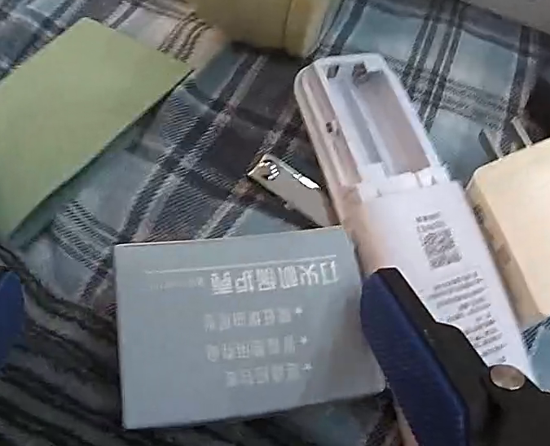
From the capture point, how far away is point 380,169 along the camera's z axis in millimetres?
147

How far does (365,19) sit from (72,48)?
0.126 meters

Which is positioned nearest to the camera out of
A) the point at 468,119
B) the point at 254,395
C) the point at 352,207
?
the point at 254,395

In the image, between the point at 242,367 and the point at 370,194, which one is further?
the point at 370,194

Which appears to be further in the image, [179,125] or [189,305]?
[179,125]

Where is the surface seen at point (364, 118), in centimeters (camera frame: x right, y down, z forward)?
(2.9, -3.3, 15.7)

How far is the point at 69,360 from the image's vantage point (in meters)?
0.125

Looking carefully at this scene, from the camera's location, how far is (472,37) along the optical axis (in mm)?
186

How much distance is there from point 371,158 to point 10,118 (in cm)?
13.7

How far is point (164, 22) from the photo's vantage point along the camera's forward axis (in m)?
0.200

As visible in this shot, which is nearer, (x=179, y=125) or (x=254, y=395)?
(x=254, y=395)

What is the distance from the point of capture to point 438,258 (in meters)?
0.131

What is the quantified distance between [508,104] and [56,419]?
0.595 feet

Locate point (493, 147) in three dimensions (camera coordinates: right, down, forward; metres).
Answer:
(0.079, -0.024, 0.166)

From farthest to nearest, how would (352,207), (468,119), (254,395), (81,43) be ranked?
(81,43) → (468,119) → (352,207) → (254,395)

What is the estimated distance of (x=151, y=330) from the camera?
0.115 m

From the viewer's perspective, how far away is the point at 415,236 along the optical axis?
134 millimetres

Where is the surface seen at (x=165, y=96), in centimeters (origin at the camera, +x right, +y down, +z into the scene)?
(-4.0, -4.7, 17.8)

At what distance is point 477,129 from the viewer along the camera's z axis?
170 mm

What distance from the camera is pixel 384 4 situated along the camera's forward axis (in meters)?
0.196

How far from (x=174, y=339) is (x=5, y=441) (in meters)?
0.052

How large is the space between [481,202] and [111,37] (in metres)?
0.160

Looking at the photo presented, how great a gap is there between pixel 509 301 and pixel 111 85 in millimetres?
158
